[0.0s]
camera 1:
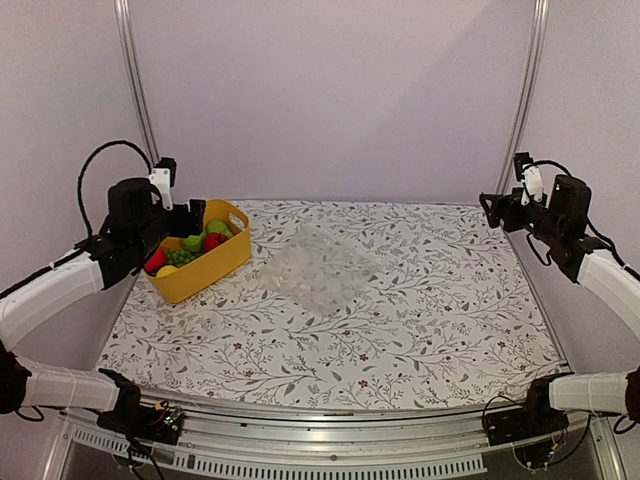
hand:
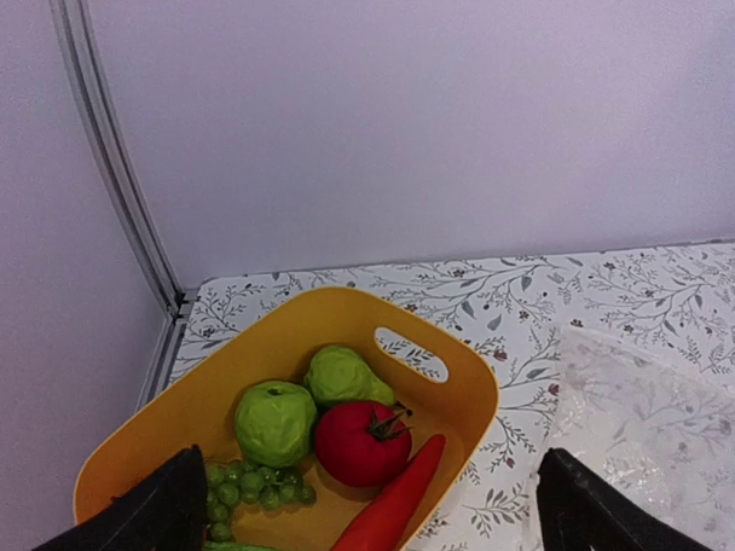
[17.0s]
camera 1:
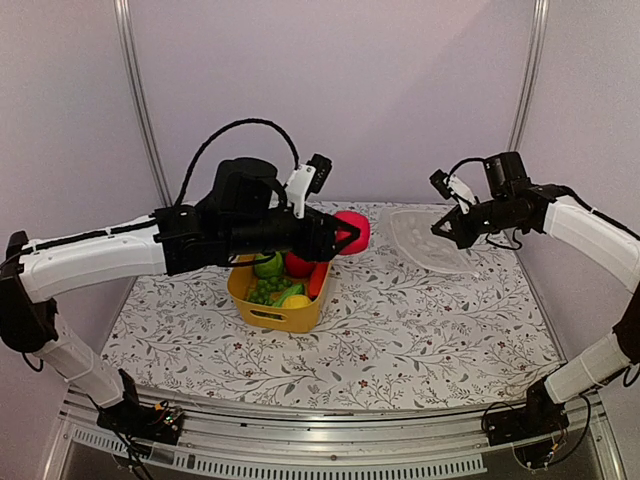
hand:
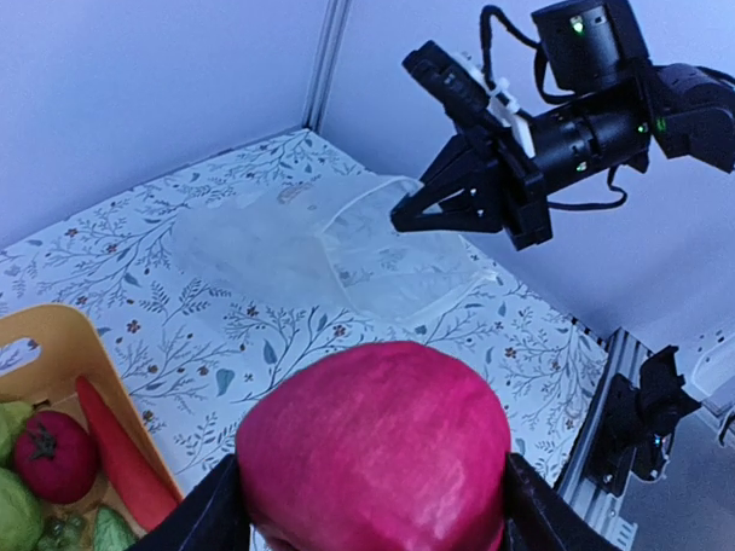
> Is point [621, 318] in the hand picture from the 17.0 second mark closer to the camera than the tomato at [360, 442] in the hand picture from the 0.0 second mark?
nope
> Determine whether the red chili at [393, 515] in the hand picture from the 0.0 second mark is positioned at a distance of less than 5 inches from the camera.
nope
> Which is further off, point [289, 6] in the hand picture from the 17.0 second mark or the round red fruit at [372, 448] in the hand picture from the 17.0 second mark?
point [289, 6] in the hand picture from the 17.0 second mark
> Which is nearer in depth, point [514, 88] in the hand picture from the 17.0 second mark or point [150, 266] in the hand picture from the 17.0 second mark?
point [150, 266] in the hand picture from the 17.0 second mark
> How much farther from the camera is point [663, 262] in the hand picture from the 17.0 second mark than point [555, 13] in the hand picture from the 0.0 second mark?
6.7 inches
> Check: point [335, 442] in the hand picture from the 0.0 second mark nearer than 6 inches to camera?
nope
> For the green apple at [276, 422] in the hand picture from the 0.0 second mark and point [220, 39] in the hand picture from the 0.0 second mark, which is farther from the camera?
point [220, 39] in the hand picture from the 0.0 second mark
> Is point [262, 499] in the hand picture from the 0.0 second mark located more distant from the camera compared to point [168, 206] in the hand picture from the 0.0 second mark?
nope
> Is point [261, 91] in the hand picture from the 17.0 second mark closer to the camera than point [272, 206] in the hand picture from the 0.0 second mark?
nope
